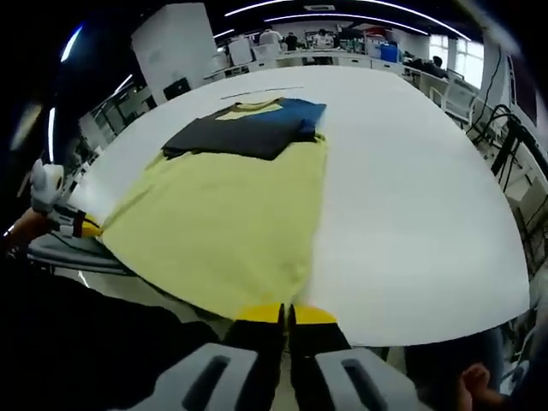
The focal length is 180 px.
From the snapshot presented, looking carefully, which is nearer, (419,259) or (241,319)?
(241,319)

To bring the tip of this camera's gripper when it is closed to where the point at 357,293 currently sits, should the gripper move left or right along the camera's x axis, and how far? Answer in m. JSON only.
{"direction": "right", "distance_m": 0.043}

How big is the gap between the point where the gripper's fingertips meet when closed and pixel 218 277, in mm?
64

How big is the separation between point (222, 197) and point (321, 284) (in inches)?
5.27

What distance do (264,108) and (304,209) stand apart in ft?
0.964

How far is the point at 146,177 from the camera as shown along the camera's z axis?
266 mm

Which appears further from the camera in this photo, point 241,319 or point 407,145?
point 407,145

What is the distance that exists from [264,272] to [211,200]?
105 millimetres

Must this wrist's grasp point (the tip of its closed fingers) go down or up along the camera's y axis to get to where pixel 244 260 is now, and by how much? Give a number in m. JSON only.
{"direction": "up", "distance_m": 0.022}

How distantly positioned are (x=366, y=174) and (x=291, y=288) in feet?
0.480

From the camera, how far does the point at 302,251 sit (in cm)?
13.7

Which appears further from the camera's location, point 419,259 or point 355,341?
point 419,259

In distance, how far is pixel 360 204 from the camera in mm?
161

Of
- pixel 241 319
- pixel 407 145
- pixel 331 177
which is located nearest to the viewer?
pixel 241 319

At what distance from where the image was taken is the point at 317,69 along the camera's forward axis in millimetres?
632

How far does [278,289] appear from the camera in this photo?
0.401ft

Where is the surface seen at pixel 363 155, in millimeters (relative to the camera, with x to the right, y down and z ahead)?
(102, -81, 203)

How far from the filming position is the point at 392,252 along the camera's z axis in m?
0.128

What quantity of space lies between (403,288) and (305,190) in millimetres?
126

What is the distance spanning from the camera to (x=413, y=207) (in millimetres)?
148

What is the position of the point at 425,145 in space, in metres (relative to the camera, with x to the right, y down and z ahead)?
(0.227, -0.117, 0.204)

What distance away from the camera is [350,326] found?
0.103m

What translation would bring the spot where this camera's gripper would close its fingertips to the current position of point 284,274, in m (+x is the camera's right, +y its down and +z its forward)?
(-0.010, -0.015, 0.001)

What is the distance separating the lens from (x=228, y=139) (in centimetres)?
26.8

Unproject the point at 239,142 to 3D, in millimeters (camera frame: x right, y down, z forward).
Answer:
(-68, -118, 255)

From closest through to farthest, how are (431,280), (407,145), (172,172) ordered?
(431,280) < (407,145) < (172,172)

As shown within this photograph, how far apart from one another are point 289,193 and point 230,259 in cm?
8.3
